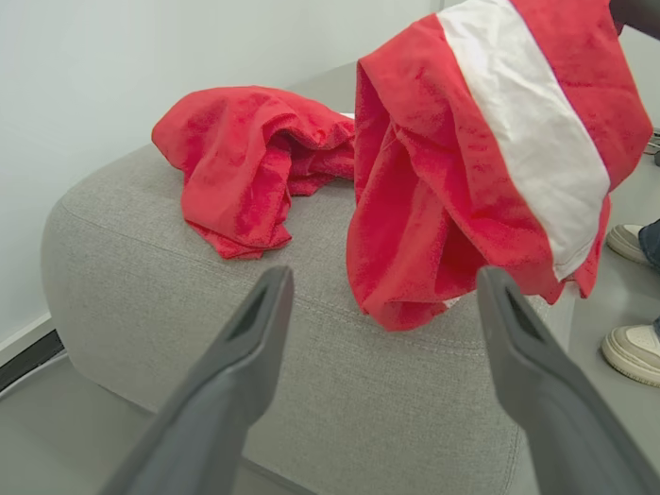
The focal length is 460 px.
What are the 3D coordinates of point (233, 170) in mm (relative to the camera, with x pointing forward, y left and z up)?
(382, 77, 62)

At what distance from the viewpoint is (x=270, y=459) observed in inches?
17.13

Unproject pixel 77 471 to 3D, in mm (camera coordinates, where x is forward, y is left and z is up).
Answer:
(538, 289, -259)

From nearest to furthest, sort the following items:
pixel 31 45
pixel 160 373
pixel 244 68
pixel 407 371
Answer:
pixel 407 371
pixel 160 373
pixel 31 45
pixel 244 68

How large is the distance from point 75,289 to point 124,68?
13.93 inches

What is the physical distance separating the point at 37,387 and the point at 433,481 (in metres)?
0.55

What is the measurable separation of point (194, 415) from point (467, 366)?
10.78 inches

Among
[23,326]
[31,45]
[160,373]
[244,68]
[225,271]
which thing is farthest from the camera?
[244,68]

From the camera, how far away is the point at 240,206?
363 mm

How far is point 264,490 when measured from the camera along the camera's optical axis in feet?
1.71

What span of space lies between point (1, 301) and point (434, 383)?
1.872ft

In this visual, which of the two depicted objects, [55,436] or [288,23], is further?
[288,23]

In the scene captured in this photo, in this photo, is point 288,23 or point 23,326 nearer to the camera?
point 23,326

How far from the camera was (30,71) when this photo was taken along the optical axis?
1.830 ft

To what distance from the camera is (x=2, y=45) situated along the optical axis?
1.710 feet

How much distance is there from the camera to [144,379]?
469 mm

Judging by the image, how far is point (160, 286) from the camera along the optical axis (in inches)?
16.04

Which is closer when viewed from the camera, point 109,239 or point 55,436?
point 109,239

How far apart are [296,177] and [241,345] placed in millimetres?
349

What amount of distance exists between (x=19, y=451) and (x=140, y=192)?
361mm

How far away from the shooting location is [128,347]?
1.492 feet

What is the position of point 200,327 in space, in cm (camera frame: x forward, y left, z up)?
(39.6, 10.8, -6.8)

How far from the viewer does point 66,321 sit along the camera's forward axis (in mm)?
498
